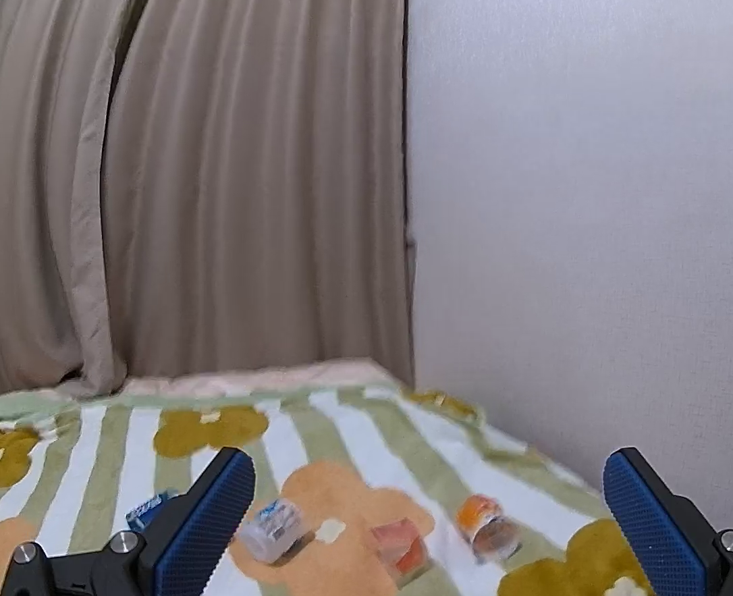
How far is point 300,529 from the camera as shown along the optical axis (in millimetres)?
437

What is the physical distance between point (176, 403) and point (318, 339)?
0.474m

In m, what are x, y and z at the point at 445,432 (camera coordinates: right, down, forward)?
(0.133, 0.232, 0.669)

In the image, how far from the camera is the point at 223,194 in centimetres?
106.2

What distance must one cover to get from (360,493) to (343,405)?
0.793 ft

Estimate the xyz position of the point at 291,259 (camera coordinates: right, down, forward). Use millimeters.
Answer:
(-207, -106, 1120)

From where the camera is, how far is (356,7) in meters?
1.018

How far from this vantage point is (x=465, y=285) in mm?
914

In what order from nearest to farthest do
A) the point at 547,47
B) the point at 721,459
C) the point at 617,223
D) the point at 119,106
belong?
the point at 721,459 < the point at 617,223 < the point at 547,47 < the point at 119,106

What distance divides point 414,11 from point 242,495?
1300mm

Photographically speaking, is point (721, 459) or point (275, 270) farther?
point (275, 270)

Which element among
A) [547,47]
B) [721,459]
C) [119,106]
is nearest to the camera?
[721,459]

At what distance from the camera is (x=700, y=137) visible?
35.0 centimetres

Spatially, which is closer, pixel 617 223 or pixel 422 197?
pixel 617 223

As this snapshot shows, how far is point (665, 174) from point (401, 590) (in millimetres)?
597

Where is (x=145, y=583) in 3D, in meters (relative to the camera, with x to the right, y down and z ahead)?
(-0.048, 0.056, 0.060)

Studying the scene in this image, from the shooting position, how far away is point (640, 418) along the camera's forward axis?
0.483 metres

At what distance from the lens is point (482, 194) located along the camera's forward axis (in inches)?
32.23

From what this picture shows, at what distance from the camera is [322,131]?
1.094 metres

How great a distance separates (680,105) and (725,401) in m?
0.387

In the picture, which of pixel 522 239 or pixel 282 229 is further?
pixel 282 229

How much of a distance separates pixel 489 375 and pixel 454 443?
25.0 cm

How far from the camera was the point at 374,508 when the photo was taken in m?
0.499
